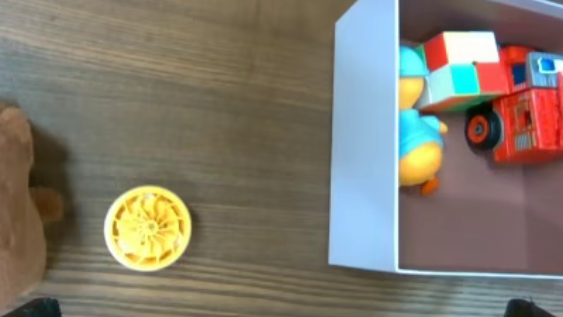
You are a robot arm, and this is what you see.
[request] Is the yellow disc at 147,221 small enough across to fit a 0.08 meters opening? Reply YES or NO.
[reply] YES
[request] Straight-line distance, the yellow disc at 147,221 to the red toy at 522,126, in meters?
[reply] 0.276 meters
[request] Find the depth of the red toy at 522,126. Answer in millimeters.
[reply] 339 millimeters
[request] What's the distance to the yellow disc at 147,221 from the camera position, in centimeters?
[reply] 27.3 centimeters
